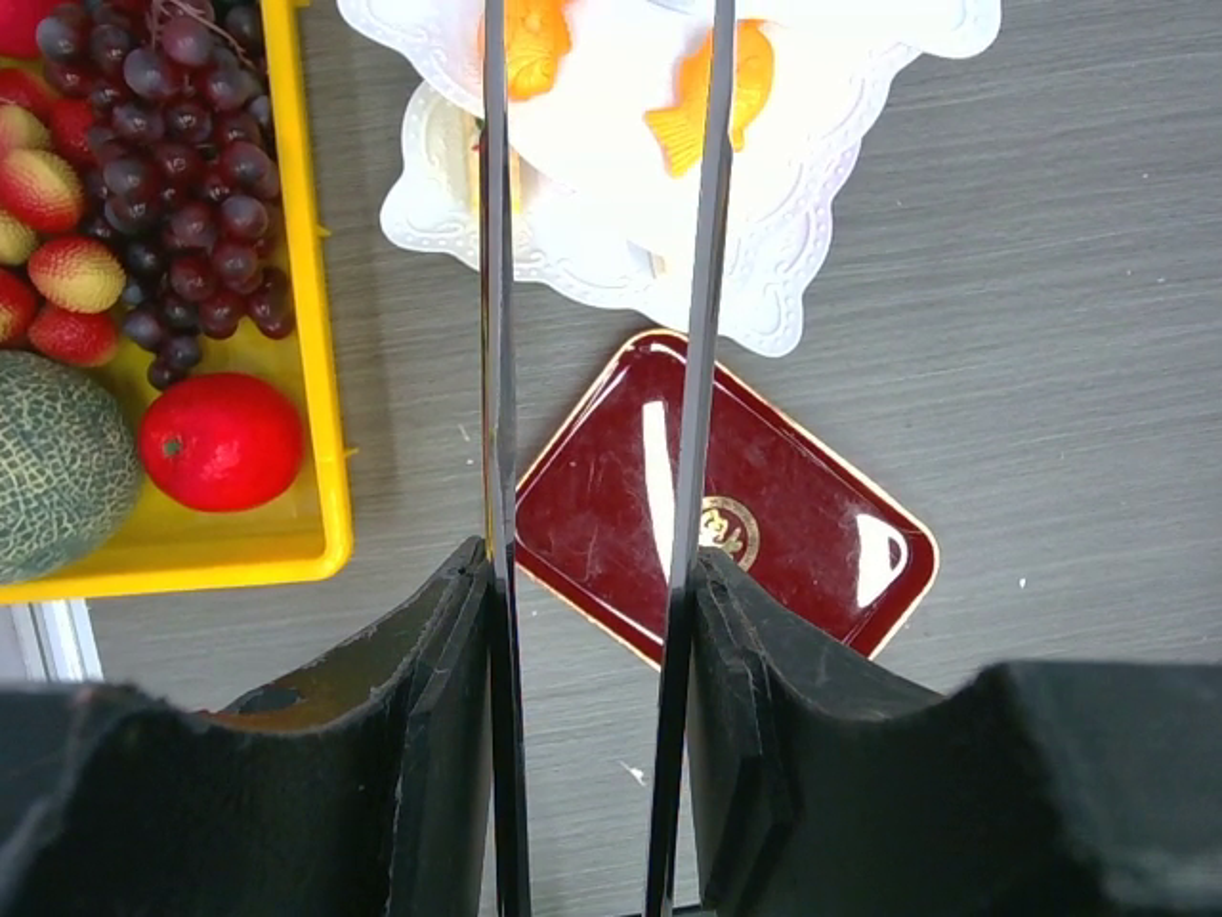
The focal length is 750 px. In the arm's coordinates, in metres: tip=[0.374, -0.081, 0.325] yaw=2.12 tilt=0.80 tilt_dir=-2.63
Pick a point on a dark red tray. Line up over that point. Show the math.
Dark red tray: pixel (837, 553)
Where the gripper would land: (578, 453)
Gap right in the picture: about 0.163 m
Gap up in the picture: about -0.063 m
Picture right, in the arm's axes = (cos(yaw), sin(yaw)) = (cos(2.12), sin(2.12)) = (-0.522, 0.853)
Picture up, in the arm's axes = (-sin(yaw), cos(yaw)) = (-0.853, -0.522)
Move = gap right * picture right + gap up * picture up = 0.163 * (-0.522, 0.853) + (-0.063) * (-0.853, -0.522) = (-0.031, 0.172) m
Goal = tip + move = (0.374, -0.081) + (-0.031, 0.172) = (0.343, 0.091) m
Length of the move = sqrt((-0.031)^2 + 0.172^2) = 0.175 m
Lined up before moving (within 0.02 m)? 0.175 >= 0.02, so no
